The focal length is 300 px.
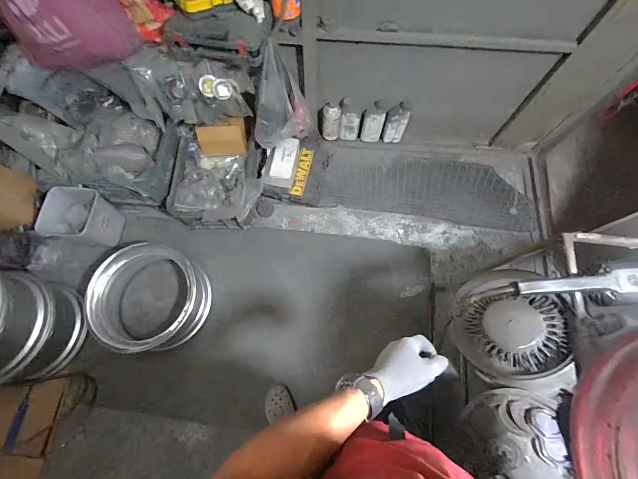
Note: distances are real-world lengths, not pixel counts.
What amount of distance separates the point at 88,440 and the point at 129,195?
0.960 m

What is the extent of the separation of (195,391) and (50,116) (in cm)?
119.5

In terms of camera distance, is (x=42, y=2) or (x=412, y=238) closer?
(x=42, y=2)

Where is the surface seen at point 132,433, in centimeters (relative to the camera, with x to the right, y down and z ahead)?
(-69.2, 72.1, 112.0)

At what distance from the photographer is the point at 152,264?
1.287 meters

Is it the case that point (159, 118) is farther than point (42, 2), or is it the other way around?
point (159, 118)

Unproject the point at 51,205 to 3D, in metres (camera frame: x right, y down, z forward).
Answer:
(-1.030, -0.130, 1.161)

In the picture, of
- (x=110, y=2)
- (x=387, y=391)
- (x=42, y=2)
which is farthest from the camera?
(x=110, y=2)

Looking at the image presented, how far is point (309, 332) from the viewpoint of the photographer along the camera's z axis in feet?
4.384

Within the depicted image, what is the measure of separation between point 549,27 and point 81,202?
70.25 inches

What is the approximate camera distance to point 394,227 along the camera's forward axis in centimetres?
138.9

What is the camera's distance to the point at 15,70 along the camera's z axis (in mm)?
1013

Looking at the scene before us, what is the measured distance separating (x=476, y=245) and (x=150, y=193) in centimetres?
141.3

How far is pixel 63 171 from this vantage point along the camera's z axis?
1.190 meters

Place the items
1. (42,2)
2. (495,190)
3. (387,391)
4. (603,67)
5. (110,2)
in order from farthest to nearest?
(495,190) → (603,67) → (110,2) → (42,2) → (387,391)

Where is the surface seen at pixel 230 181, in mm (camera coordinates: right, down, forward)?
(-406, -263, 1379)

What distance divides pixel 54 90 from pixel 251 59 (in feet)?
2.539

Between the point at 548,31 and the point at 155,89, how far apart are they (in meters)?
1.354

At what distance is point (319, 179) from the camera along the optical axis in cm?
140.7

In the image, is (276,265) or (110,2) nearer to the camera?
(110,2)

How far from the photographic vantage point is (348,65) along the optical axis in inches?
45.64

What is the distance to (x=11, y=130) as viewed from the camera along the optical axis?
3.443ft

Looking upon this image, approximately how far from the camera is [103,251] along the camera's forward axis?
4.206 feet
